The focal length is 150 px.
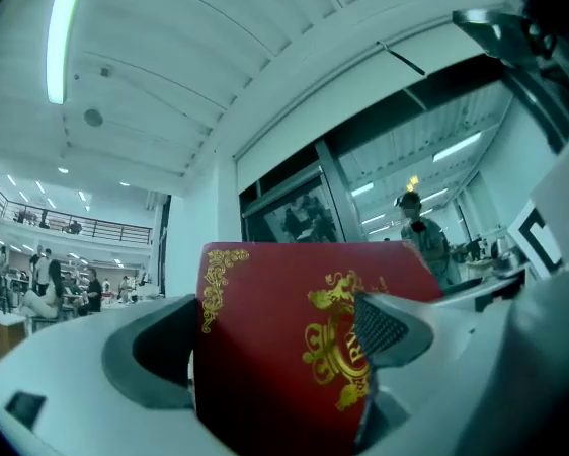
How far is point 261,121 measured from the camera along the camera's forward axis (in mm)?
1167

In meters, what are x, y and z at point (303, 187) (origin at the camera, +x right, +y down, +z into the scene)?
(0.144, -0.303, 1.125)

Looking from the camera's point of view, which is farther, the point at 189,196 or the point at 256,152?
the point at 189,196

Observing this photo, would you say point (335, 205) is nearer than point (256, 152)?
Yes

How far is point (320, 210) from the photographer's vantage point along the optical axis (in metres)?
1.022

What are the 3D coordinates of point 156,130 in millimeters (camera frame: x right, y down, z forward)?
(-1391, -1067, 1150)

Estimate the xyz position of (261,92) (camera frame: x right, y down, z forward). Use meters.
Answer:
(-0.196, -1.261, 1.110)

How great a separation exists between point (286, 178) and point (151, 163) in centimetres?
192.5

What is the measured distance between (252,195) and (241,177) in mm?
262

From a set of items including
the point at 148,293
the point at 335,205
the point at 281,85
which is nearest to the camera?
the point at 335,205

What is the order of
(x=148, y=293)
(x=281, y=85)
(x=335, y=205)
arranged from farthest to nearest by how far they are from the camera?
(x=148, y=293)
(x=281, y=85)
(x=335, y=205)

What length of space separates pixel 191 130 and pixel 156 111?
1.405ft

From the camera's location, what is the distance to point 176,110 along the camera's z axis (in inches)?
41.31

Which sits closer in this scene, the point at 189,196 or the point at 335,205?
the point at 335,205

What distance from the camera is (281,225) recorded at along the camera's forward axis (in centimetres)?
122.6

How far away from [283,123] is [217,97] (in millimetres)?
688

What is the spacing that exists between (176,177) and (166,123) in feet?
3.068

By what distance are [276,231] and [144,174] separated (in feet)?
6.669

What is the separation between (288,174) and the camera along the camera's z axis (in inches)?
46.43

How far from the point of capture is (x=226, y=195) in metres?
1.339

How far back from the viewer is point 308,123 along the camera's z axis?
1.080m

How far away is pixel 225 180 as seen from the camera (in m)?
1.374

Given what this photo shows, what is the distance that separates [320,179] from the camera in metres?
1.031
